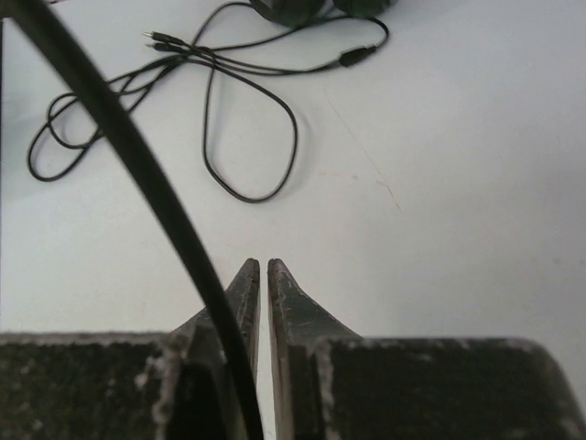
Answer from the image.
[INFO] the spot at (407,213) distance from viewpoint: 300 millimeters
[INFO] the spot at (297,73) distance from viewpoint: 370 millimeters
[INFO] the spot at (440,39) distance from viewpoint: 380 millimeters
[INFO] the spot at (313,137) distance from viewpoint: 336 millimeters
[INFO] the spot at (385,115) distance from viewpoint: 342 millimeters
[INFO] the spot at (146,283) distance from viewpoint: 283 millimeters
